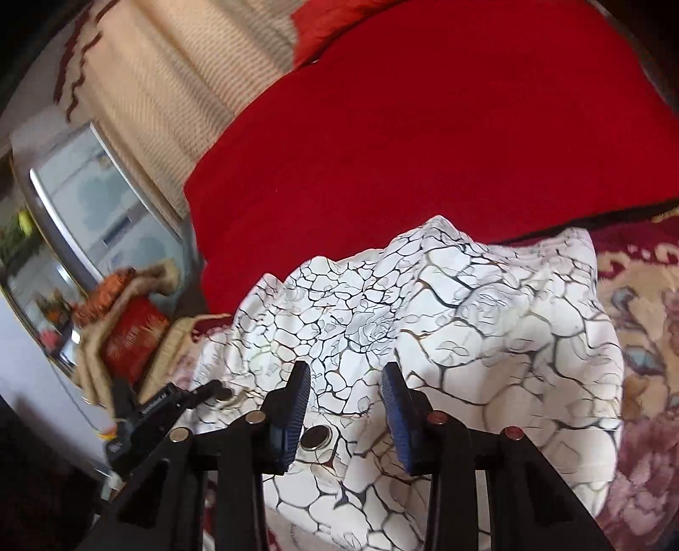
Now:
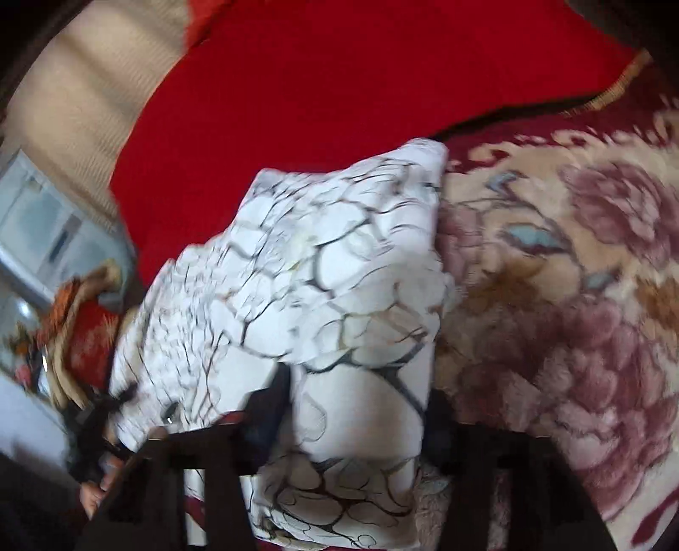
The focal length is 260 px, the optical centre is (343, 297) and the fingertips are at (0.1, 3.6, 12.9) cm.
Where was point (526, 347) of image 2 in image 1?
[630, 453]
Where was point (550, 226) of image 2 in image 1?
[653, 350]
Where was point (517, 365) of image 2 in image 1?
[622, 466]
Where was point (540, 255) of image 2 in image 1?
[645, 376]
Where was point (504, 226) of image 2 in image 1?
[625, 347]
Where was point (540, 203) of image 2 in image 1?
[649, 326]
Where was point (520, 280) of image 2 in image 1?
[632, 398]
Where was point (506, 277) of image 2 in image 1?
[624, 394]
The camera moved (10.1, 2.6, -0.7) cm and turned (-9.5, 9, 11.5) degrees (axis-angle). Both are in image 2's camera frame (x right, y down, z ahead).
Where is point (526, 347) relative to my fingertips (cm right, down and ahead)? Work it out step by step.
In image 1: (630, 453)
Lens distortion: too large to triangulate
Depth ≈ 11.4 cm
Right of the camera ≈ 10.0 cm
Down from the camera ≈ 2.7 cm
Offset = (right, down, depth) - fingertips = (10.0, 2.7, 11.4) - (0.1, 3.6, 12.9) = (9.9, -0.9, -1.5) cm
Between the fingers? no
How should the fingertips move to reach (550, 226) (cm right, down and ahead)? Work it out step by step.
In image 1: (653, 350)
Lens distortion: too large to triangulate
Depth ≈ 13.5 cm
Right of the camera ≈ 14.6 cm
Down from the camera ≈ -5.0 cm
Offset = (right, down, depth) - fingertips = (14.6, -5.0, 13.5) - (0.1, 3.6, 12.9) = (14.5, -8.6, 0.6) cm
Between the fingers? no
